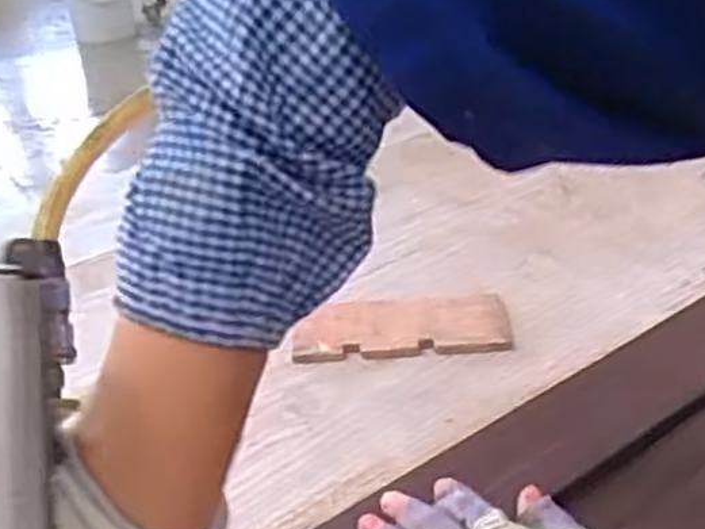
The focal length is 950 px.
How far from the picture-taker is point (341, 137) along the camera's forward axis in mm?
314

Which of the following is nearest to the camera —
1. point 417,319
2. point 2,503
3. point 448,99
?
point 2,503

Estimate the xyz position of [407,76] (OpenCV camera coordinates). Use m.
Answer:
(0.017, -0.056, 0.286)

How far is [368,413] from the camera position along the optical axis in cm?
69.0

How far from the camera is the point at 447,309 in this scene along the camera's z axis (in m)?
0.789

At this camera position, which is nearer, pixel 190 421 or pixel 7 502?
pixel 7 502

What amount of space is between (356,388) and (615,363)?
0.192 metres

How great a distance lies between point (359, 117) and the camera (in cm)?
31.2

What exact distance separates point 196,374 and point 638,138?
0.168 meters

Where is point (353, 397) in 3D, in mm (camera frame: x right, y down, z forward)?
(1, 99, 704)

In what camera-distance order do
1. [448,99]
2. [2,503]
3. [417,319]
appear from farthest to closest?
[417,319]
[448,99]
[2,503]

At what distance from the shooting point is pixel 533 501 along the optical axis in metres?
0.521

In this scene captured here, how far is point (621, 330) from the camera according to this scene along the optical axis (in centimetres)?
75.9

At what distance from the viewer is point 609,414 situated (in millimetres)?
619

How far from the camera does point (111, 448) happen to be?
0.311 m

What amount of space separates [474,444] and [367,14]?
0.378 metres

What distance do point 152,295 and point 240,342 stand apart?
32 millimetres

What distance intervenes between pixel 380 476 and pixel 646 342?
0.225m

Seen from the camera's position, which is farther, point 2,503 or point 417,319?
point 417,319

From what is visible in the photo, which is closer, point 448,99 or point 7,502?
point 7,502

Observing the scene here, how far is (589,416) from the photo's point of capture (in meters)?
0.619

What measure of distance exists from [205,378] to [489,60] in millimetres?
136

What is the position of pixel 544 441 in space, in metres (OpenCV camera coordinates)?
(0.124, 0.114, 0.598)
